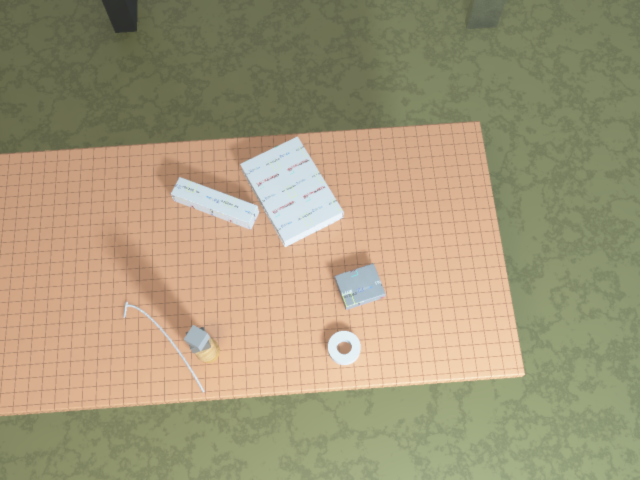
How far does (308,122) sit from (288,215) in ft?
3.903

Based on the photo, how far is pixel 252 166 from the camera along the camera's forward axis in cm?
166.8

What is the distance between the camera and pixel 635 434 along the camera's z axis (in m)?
2.316

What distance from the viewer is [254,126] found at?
2743 millimetres

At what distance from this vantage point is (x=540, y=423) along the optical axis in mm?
2331

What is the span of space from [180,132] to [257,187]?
46.70 inches

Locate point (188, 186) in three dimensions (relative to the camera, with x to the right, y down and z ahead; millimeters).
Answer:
(-295, -120, 1644)

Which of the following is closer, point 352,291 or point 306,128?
point 352,291

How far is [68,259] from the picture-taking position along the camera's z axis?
162.3 centimetres

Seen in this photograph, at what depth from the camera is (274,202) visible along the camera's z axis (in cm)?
163.4

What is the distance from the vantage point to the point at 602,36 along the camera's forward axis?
288.0 cm

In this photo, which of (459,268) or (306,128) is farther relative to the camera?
(306,128)

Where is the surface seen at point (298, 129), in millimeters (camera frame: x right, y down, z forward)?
(-80, -412, 2736)

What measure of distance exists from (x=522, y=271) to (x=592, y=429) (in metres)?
0.556

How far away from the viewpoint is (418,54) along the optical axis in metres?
2.856

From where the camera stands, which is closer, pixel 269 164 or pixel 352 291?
pixel 352 291

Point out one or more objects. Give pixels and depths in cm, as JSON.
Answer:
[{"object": "box", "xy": [215, 203], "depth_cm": 162.8}]

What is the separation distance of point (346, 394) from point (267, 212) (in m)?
0.943
